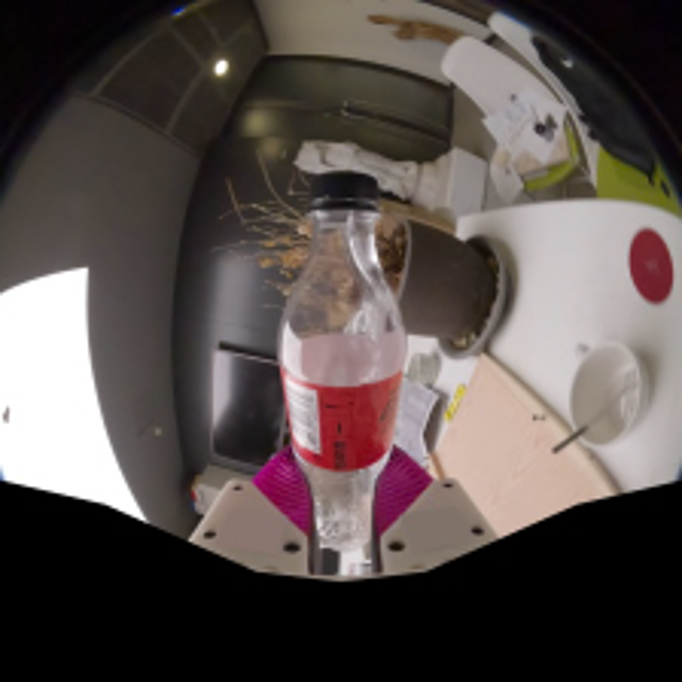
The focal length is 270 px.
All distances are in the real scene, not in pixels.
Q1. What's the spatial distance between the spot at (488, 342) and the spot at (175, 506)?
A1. Looks like 447.4 cm.

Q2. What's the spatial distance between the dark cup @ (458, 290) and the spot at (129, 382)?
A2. Looks like 269.3 cm.

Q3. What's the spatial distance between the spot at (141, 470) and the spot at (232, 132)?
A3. Looks like 398.1 cm.

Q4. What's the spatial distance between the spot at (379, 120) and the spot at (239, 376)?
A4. Looks like 331.0 cm.

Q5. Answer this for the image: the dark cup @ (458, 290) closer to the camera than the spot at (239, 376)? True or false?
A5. True

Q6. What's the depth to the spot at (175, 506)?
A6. Somewhere near 278.8 cm.

